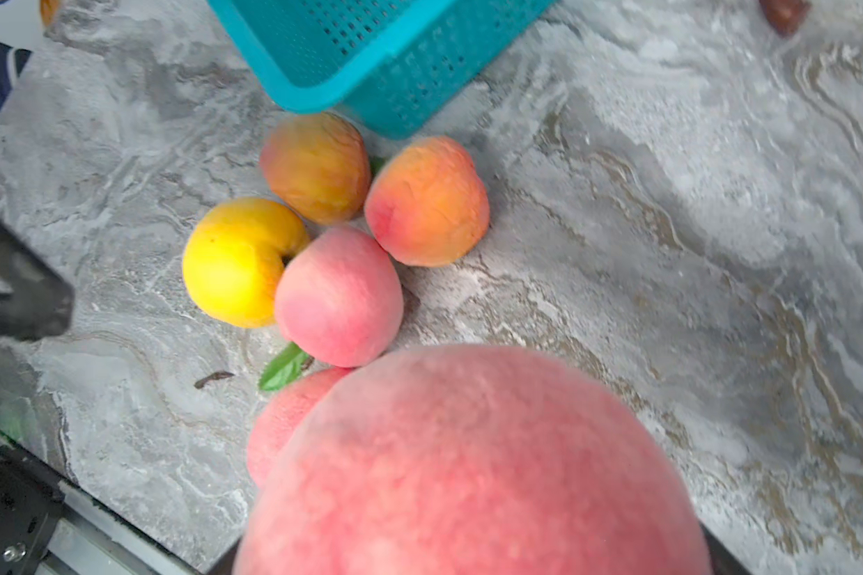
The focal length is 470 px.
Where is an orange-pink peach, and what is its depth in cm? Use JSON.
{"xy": [404, 569], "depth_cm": 6.3}
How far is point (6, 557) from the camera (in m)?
0.332
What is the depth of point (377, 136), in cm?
36.0
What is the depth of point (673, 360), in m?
0.260
